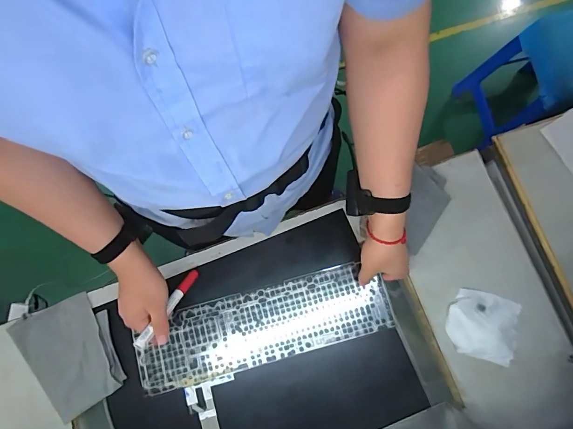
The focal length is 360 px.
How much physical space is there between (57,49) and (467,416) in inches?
27.94

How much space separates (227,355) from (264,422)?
118 mm

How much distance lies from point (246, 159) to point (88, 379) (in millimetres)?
491

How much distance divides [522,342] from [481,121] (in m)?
1.05

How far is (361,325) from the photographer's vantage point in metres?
0.61

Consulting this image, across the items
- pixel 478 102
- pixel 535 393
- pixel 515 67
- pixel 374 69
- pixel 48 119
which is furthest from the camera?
pixel 515 67

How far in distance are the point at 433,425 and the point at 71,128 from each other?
0.66 metres

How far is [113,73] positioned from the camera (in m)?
0.23

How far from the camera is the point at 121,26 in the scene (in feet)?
0.69

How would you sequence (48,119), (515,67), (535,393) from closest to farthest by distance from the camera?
(48,119) < (535,393) < (515,67)

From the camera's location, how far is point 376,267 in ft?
1.76

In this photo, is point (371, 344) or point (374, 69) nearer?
point (374, 69)

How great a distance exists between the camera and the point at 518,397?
0.58m

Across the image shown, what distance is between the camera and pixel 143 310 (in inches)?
20.31

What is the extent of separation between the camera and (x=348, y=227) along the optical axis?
0.64m

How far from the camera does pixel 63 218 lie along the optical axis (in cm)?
44.2

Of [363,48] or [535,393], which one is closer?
[363,48]

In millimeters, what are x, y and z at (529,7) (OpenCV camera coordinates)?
(1242, -1059, 1847)

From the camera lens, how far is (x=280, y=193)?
47.2 cm

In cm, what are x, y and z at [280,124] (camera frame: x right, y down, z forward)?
(-0.6, -8.8, 35.6)

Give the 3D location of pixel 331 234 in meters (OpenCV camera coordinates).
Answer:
(0.080, 0.036, 0.636)

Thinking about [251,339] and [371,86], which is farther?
[251,339]

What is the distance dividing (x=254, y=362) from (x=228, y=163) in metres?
0.39
